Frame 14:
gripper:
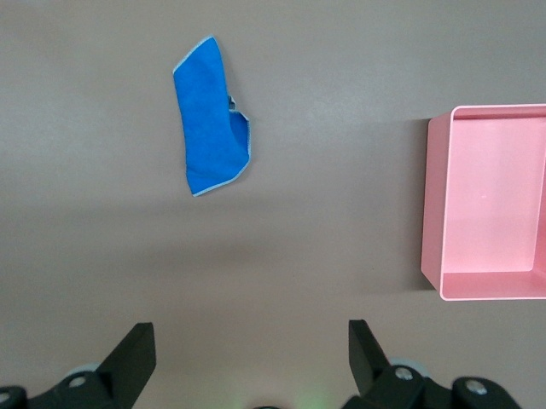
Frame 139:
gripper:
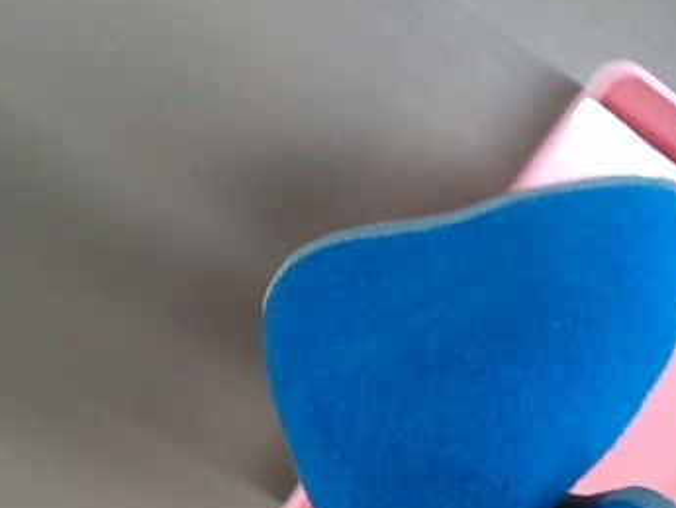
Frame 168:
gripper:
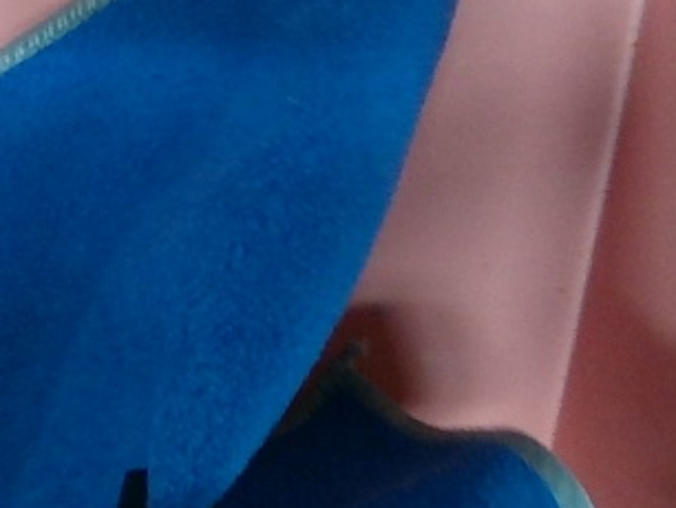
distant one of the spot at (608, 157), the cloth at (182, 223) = The spot at (608, 157)
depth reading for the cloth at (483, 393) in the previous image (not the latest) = 153 mm
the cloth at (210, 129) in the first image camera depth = 596 mm
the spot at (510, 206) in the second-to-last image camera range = 180 mm
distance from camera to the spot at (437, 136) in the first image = 567 mm
